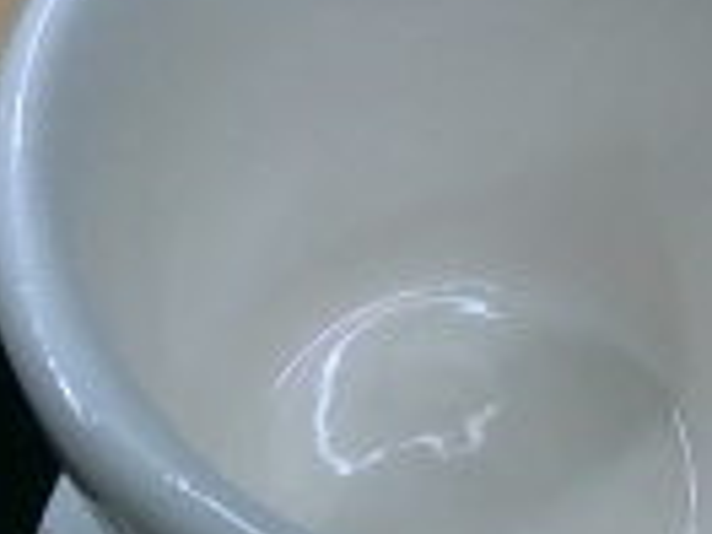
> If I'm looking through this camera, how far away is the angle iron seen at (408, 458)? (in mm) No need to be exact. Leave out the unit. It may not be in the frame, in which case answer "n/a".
n/a
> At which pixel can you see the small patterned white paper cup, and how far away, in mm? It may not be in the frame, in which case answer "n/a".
n/a
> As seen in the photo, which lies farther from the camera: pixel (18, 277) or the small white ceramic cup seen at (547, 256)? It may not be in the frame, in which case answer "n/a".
small white ceramic cup seen at (547, 256)
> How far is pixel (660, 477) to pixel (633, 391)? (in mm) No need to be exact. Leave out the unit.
10
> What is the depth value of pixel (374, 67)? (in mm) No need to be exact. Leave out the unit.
109
